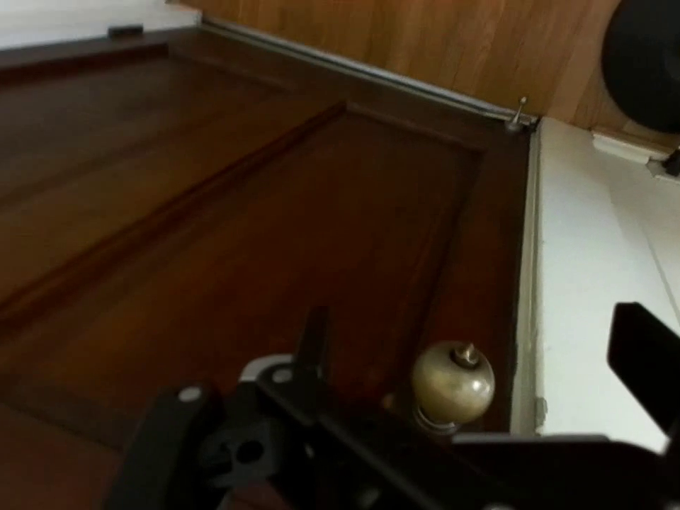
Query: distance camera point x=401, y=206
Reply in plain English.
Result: The camera sees point x=401, y=206 at a depth of 0.720 m.
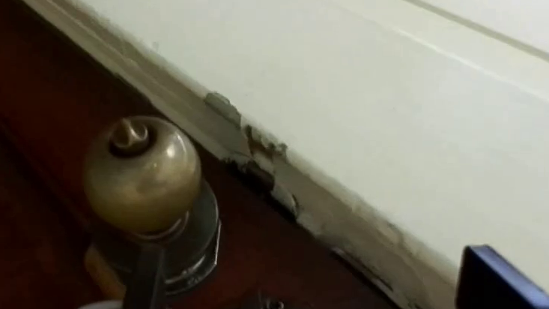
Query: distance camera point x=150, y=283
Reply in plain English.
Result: The camera sees point x=150, y=283 at a depth of 0.129 m.
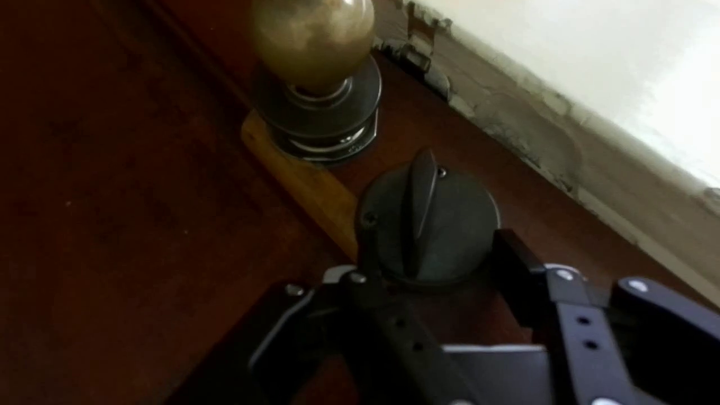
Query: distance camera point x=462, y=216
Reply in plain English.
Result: The camera sees point x=462, y=216 at a depth of 0.180 m.
